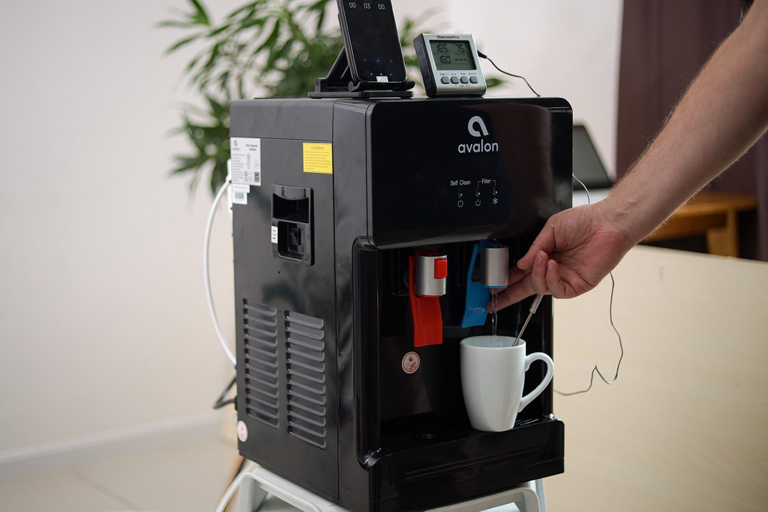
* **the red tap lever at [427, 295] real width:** 0.04 meters
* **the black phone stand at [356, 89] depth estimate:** 1.28 meters
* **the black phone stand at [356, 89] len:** 0.11 meters
